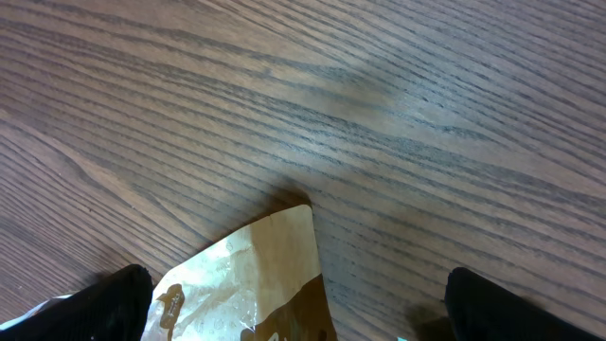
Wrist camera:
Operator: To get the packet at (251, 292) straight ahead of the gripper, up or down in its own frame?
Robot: down
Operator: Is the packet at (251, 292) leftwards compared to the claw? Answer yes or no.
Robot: yes
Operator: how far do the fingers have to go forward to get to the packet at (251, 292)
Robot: roughly 1.2 in
